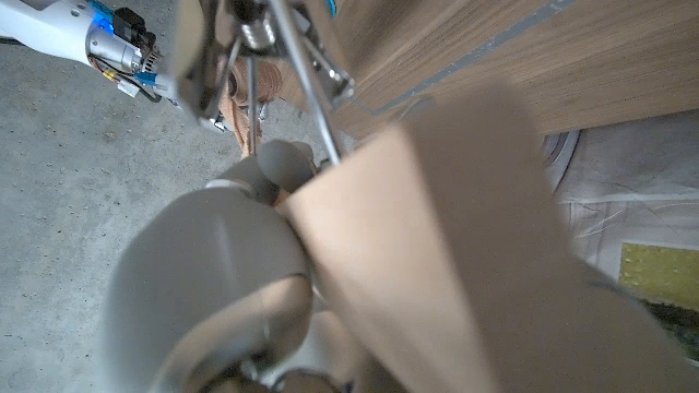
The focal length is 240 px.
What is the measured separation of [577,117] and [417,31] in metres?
0.321

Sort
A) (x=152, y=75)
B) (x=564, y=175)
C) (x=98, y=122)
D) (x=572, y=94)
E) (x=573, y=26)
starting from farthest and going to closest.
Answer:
(x=98, y=122)
(x=564, y=175)
(x=572, y=94)
(x=152, y=75)
(x=573, y=26)

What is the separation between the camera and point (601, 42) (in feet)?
0.990

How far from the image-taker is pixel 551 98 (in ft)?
1.347

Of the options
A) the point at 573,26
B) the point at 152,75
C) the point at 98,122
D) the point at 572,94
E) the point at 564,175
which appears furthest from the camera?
the point at 98,122

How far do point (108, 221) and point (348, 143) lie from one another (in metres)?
0.727

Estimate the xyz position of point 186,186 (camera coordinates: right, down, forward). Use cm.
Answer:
(-46.1, -4.5, 71.0)

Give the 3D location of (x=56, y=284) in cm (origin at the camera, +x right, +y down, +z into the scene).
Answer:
(-70.1, 18.3, 59.3)

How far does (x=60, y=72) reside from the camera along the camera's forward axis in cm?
59.3

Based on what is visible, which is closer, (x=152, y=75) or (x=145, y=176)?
(x=152, y=75)

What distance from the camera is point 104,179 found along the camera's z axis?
0.629 metres

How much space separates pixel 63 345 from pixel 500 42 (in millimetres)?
1086

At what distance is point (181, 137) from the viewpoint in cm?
70.5

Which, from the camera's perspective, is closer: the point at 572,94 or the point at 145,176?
the point at 572,94

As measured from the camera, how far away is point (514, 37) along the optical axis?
334mm

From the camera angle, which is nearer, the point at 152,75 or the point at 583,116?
the point at 152,75

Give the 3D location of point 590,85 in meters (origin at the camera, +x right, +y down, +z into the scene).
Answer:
(0.366, -0.160, 0.361)

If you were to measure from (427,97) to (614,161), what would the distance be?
1.085 ft

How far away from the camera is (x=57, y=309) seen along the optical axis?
1.948 feet

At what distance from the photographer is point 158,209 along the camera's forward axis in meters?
0.681

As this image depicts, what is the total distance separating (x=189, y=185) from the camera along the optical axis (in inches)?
28.08

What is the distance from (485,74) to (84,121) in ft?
3.002

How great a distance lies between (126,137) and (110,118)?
5.1 cm
